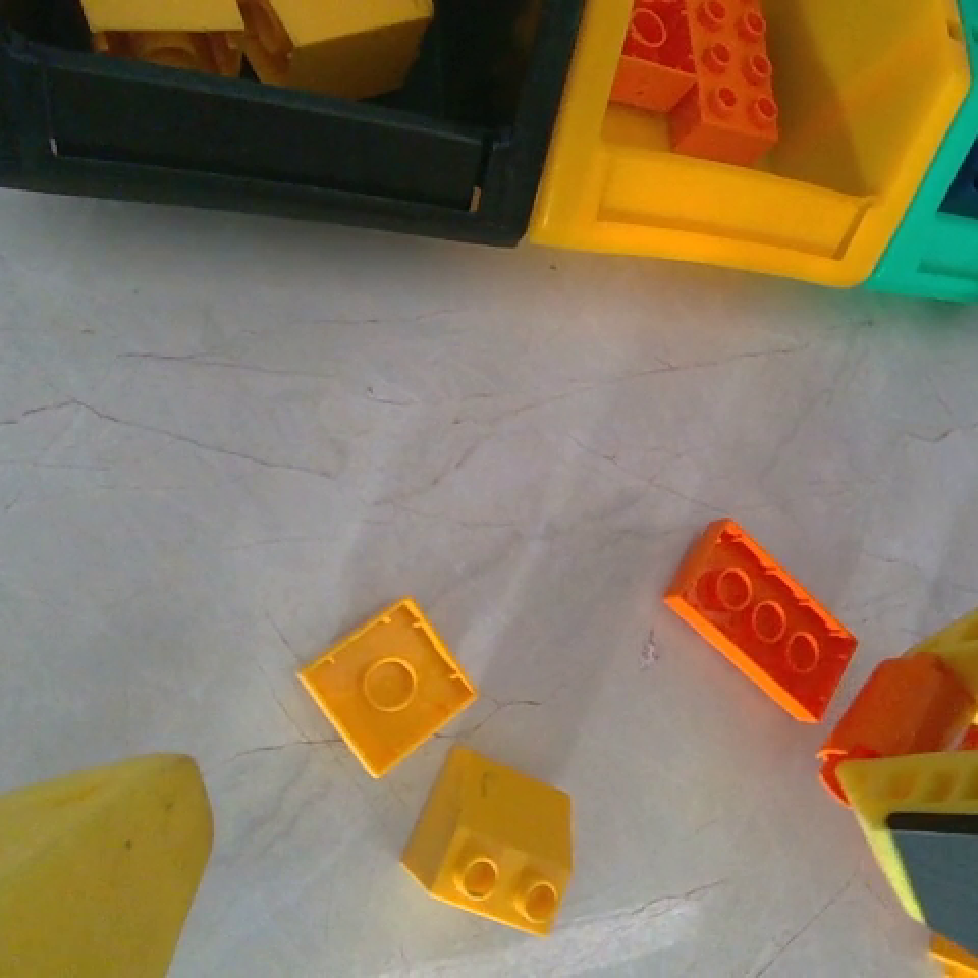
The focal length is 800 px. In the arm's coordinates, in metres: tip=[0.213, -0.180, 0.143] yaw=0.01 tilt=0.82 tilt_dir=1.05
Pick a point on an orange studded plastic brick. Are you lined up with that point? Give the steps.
Orange studded plastic brick: pixel (388, 683)
Spot straight below the gripper: (376, 736)
Gap right in the picture ≈ 0.003 m
Gap up in the picture ≈ 0.013 m
Picture right, in the arm's axes = (cos(yaw), sin(yaw)) = (cos(0.01), sin(0.01)) = (1.000, 0.010)
Picture up, in the arm's axes = (-sin(yaw), cos(yaw)) = (-0.010, 1.000)
Move = gap right · picture right + gap up · picture up = 0.003 · (1.000, 0.010) + 0.013 · (-0.010, 1.000) = (0.003, 0.013) m
Target = tip + move = (0.213, -0.180) + (0.003, 0.013) = (0.216, -0.167) m
Length of the move = √(0.003² + 0.013²) = 0.013 m
Lined up (within 0.02 m)? 0.013 < 0.02, so yes
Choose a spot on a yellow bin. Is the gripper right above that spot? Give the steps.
Yellow bin: pixel (871, 72)
Spot straight below the gripper: (376, 736)
Gap right in the picture ≈ 0.129 m
Gap up in the picture ≈ 0.197 m
Picture right, in the arm's axes = (cos(yaw), sin(yaw)) = (cos(0.01), sin(0.01)) = (1.000, 0.010)
Picture up, in the arm's axes = (-sin(yaw), cos(yaw)) = (-0.010, 1.000)
Move = gap right · picture right + gap up · picture up = 0.129 · (1.000, 0.010) + 0.197 · (-0.010, 1.000) = (0.127, 0.198) m
Target = tip + move = (0.213, -0.180) + (0.127, 0.198) = (0.340, 0.018) m
Length of the move = √(0.127² + 0.198²) = 0.235 m
Lined up (within 0.02 m)? 0.235 ≥ 0.02, so no
